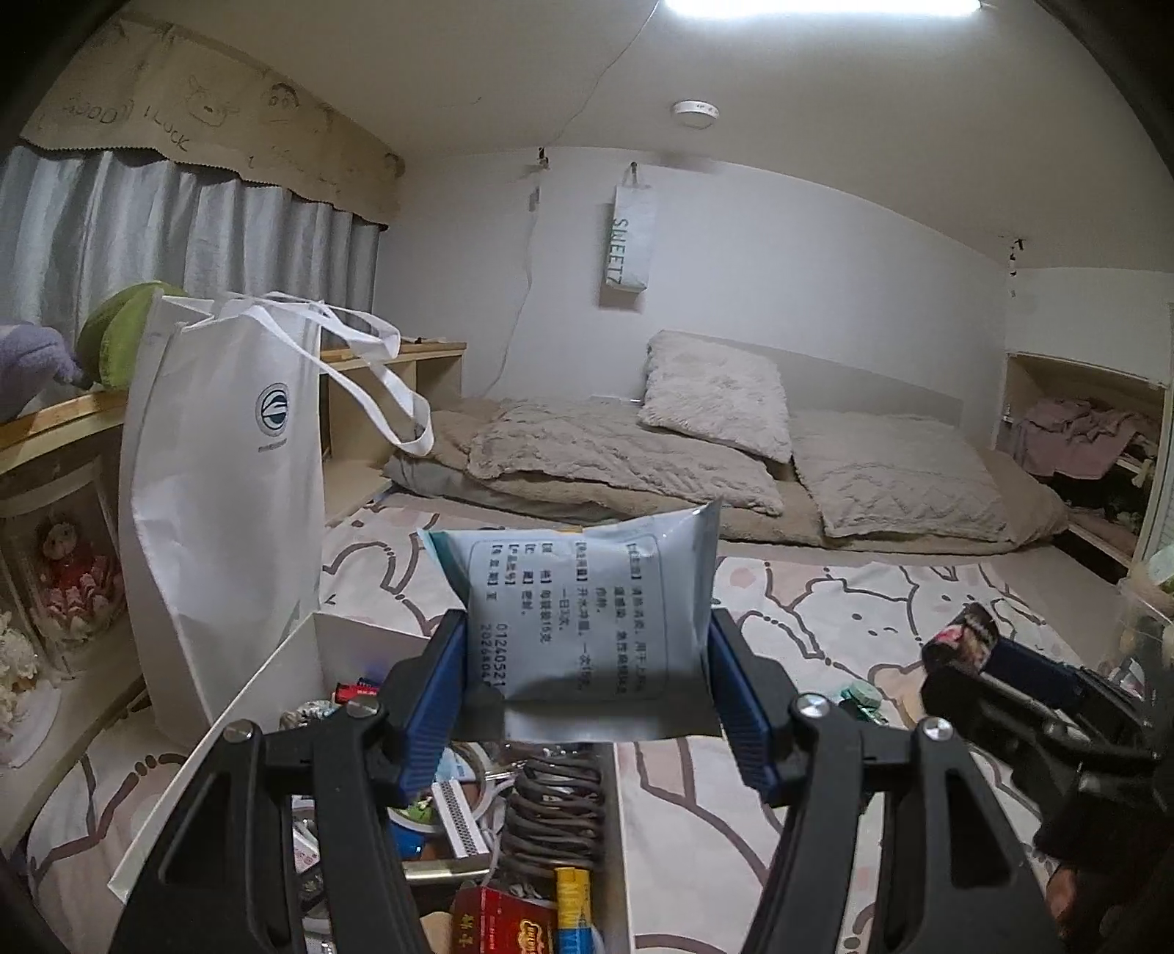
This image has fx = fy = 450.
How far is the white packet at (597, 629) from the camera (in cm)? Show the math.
True span ≈ 5.9 cm
Opposite edges: (469, 642), (709, 619)
Span in pixels = √((709 - 469)² + (642 - 619)²) = 241 px
Distance from the camera = focal length × true span / span in pixels = 450 × 5.9 / 241 = 11.0 cm
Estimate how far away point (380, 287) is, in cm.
120.5
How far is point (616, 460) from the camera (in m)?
0.912
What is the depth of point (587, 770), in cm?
27.1
